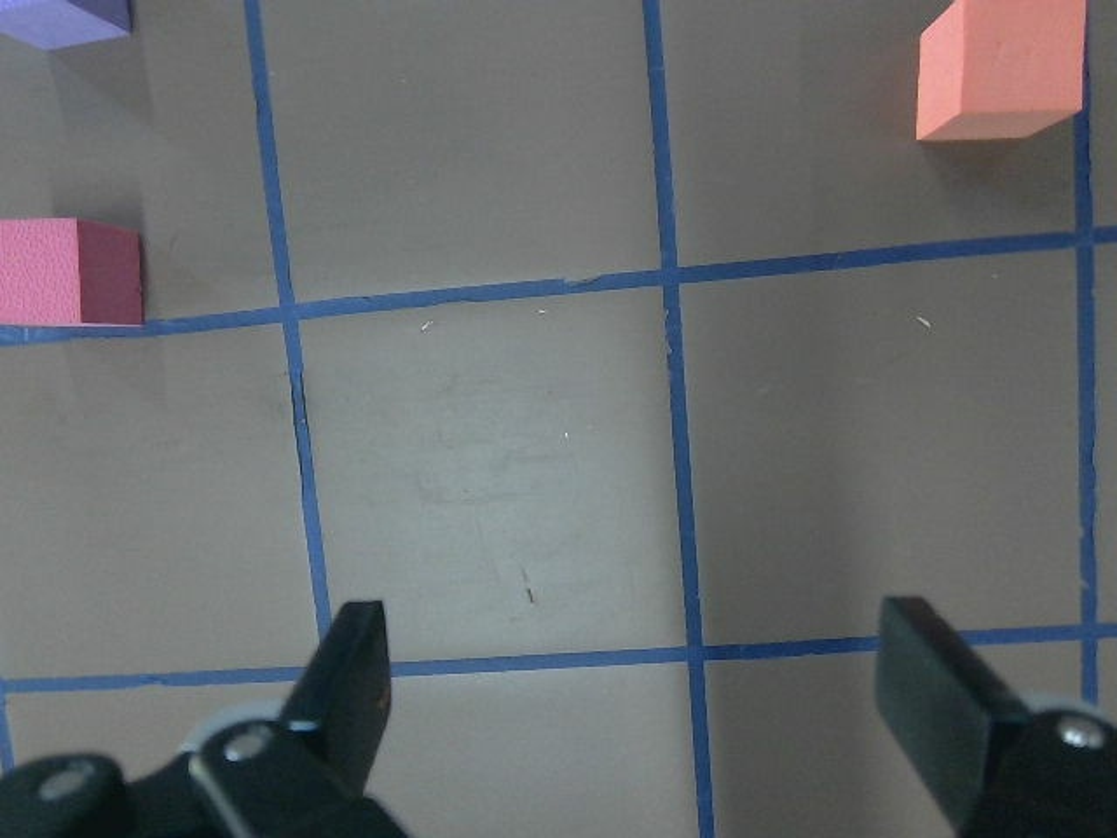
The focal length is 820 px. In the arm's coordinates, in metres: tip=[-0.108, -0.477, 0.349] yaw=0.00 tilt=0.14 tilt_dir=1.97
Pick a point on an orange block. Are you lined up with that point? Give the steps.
Orange block: pixel (999, 60)
Where the gripper would land: (635, 433)
Gap right in the image ≈ 0.185 m
Gap up in the image ≈ 0.195 m
Image right, in the arm's axes = (cos(yaw), sin(yaw)) = (cos(0.00), sin(0.00)) = (1.000, 0.000)
Image up, in the arm's axes = (-sin(yaw), cos(yaw)) = (0.000, 1.000)
Move = gap right × image right + gap up × image up = 0.185 × (1.000, 0.000) + 0.195 × (0.000, 1.000) = (0.185, 0.195) m
Target = tip + move = (-0.108, -0.477) + (0.185, 0.195) = (0.077, -0.282) m
Distance to move = √(0.185² + 0.195²) = 0.269 m
Lined up (within 0.02 m)? 0.269 ≥ 0.02, so no
